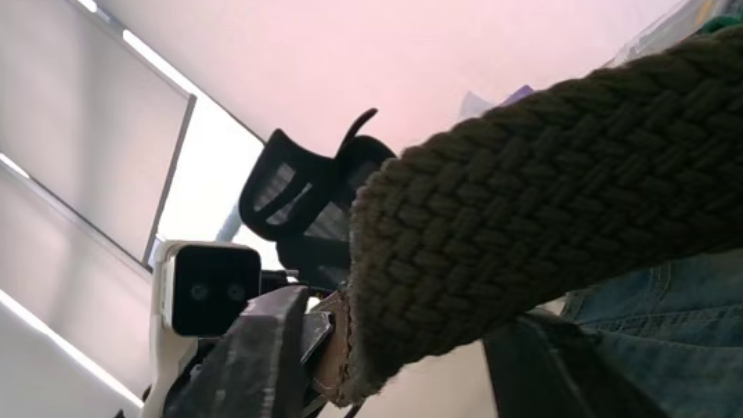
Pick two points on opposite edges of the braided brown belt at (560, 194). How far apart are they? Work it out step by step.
Real span ≈ 3.0 cm
Opposite edges: (525, 99), (593, 283)
Apparent span = sqrt((593 - 525)^2 + (283 - 99)^2) = 196 px
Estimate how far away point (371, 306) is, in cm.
8.7
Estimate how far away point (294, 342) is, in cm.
7.9
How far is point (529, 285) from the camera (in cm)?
8.1
